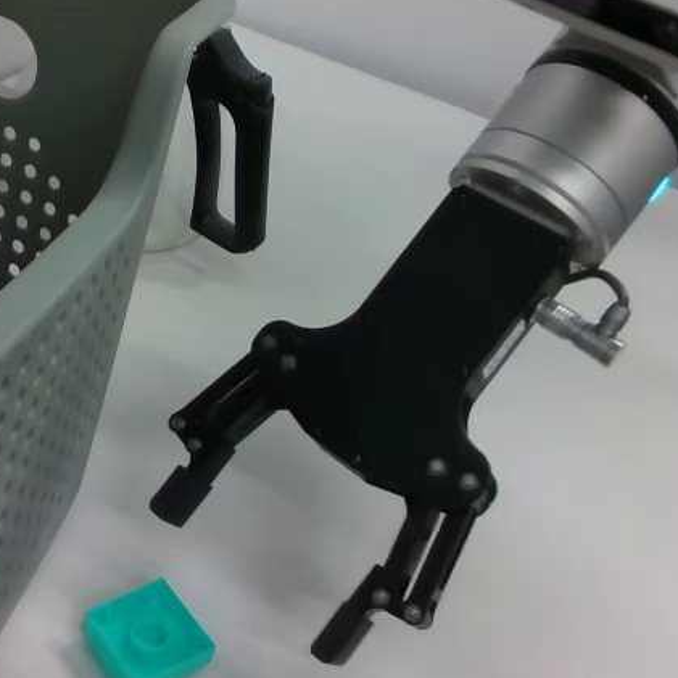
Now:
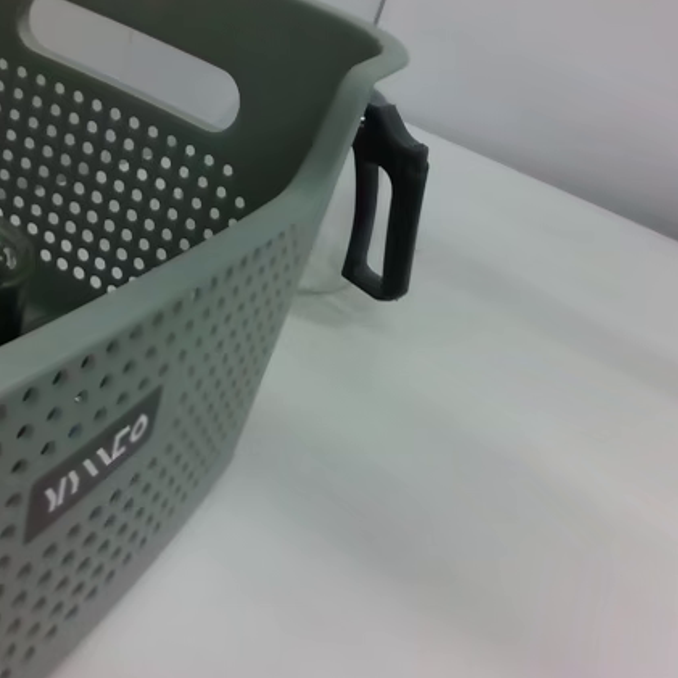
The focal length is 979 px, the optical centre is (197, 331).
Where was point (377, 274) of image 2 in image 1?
[229, 222]
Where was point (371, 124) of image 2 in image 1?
[205, 55]
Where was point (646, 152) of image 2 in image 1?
[495, 45]
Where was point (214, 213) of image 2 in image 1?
[26, 196]
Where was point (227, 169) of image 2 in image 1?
[34, 144]
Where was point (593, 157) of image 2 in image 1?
[441, 54]
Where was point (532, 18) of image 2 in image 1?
out of view
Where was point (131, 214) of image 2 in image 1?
out of view
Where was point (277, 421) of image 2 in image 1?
[132, 418]
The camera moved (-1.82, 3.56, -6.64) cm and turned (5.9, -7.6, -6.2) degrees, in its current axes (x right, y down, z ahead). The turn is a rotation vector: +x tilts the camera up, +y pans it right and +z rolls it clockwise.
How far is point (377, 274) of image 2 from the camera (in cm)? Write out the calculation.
Same point in image 1: (229, 222)
Lens distortion: small
Corrected for the turn = (229, 222) rotated by (-5.9, 7.6, 6.2) degrees = (366, 334)
Disparity in y = 334 − 274 = 60 px
Pixels from centre = 334 − 331 = 3 px
Depth = (focal length × move down − pixels from centre × move ahead) ÷ disparity = (979 × 3.56 − 3 × (-6.64)) ÷ 60 = (3485.24 − (-19.92)) ÷ 60 = 3505.16 ÷ 60 = 58.4 cm
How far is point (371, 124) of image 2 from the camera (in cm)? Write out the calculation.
Same point in image 1: (205, 55)
Lens distortion: small
Corrected for the turn = (205, 55) rotated by (-5.9, 7.6, 6.2) degrees = (358, 168)
Disparity in y = 168 − 124 = 44 px
Pixels from centre = 168 − 331 = -163 px
Depth = (focal length × move down − pixels from centre × move ahead) ÷ disparity = (979 × 3.56 − (-163) × (-6.64)) ÷ 44 = (3485.24 − 1082.32) ÷ 44 = 2402.92 ÷ 44 = 54.6 cm
